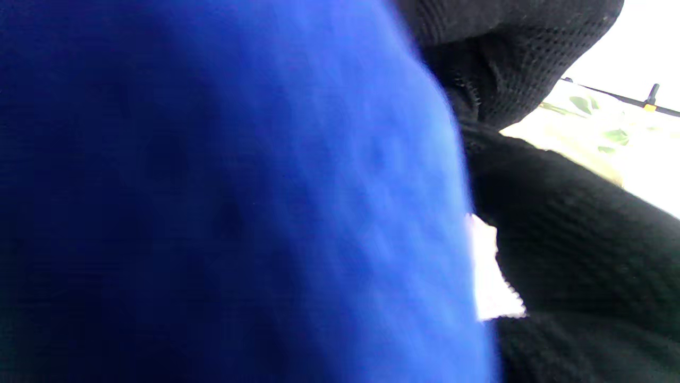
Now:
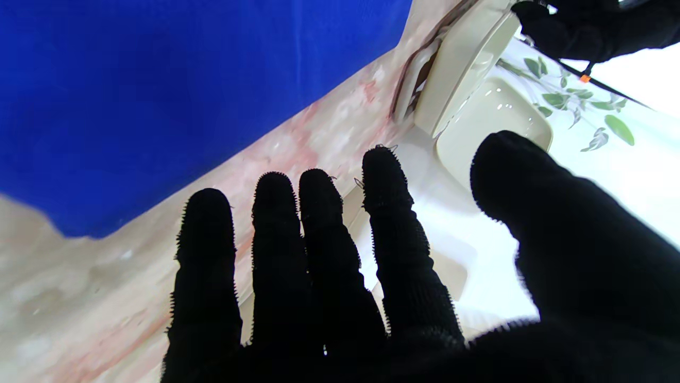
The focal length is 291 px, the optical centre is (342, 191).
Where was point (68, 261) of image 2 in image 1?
out of view
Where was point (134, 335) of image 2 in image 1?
out of view
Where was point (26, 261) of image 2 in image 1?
out of view
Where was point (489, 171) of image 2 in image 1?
on the gripper
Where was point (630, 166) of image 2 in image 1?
out of view
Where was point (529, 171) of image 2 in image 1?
on the gripper
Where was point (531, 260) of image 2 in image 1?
on the gripper
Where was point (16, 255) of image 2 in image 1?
out of view
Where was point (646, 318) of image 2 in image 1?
on the gripper
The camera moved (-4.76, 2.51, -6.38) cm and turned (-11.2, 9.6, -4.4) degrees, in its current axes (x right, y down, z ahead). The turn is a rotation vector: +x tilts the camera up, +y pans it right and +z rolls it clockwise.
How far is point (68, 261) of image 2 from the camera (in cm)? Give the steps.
Match in image 1: out of view, so can't triangulate
Estimated depth ≈ 14.7 cm
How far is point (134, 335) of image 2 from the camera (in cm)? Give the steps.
Match in image 1: out of view, so can't triangulate
Estimated depth ≈ 24.3 cm
